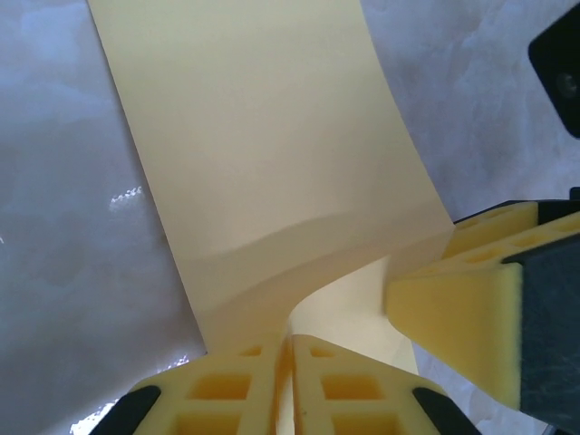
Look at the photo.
i need the depth for the curled paper sheet near (x=263, y=154)
No need to be exact. Answer: 13 cm.
Pick the farther one: pixel (x=166, y=388) or pixel (x=32, y=364). Answer: Pixel (x=32, y=364) is deeper.
Tell me the distance from the viewpoint to pixel (x=571, y=149). No need to be exact. Answer: That's 28 cm.
Which is nearer to us in this shot, pixel (x=149, y=32) or pixel (x=488, y=156)? Answer: Pixel (x=149, y=32), it seems.
Distance of pixel (x=99, y=212) from the lens? No need to be exact. Answer: It's 10 cm away.
From the camera, how far is pixel (x=130, y=350)? No need to be exact. Answer: Somewhere near 11 cm.
Say how far pixel (x=149, y=32) is from the curled paper sheet near (x=263, y=154). No need to be exact. Answer: About 5 cm apart.
